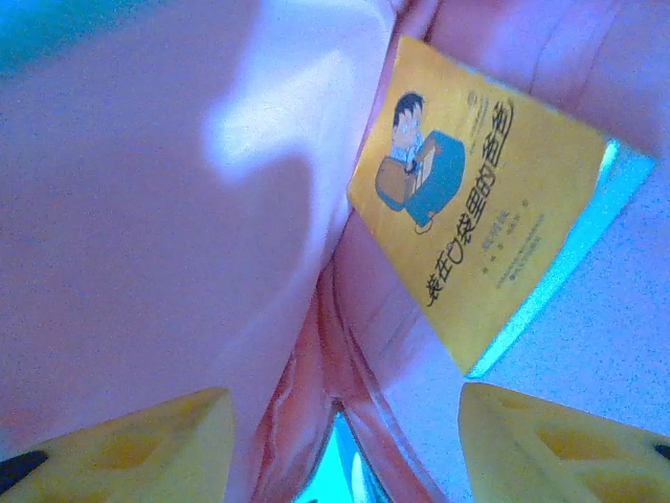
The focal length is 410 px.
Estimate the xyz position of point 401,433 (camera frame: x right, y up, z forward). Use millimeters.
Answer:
(46, -121, 282)

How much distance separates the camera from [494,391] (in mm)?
84

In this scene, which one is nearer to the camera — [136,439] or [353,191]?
[136,439]

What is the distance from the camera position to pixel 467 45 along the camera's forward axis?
0.258 metres

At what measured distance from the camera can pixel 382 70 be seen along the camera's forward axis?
0.323 metres

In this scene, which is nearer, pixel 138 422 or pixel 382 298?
pixel 138 422

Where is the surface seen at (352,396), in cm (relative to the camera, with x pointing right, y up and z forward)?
(1.4, -10.9, 32.1)

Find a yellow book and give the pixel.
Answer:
(471, 199)

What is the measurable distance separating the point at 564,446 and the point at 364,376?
0.860 feet

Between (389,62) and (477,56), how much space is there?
0.281ft

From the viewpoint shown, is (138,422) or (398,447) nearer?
(138,422)

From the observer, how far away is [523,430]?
68 millimetres

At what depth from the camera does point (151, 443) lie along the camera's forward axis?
0.072 m

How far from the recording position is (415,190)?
281mm

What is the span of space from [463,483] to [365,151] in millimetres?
245

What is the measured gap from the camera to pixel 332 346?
0.361 metres

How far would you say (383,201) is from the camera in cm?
31.5

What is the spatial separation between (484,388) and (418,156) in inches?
8.57
